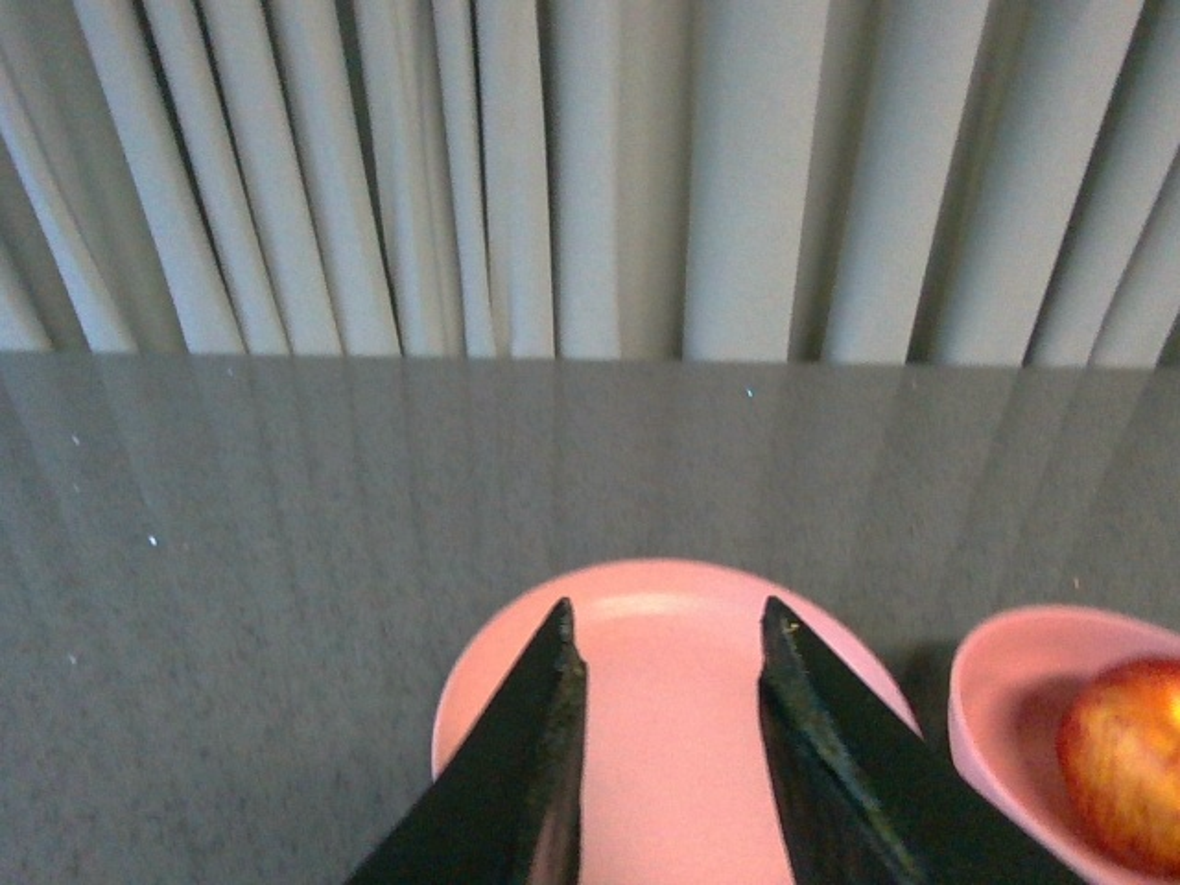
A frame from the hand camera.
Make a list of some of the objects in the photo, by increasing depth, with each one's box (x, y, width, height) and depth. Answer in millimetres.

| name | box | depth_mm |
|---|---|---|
| red apple | [1056, 658, 124, 218] | 252 |
| pink bowl | [948, 605, 232, 280] | 312 |

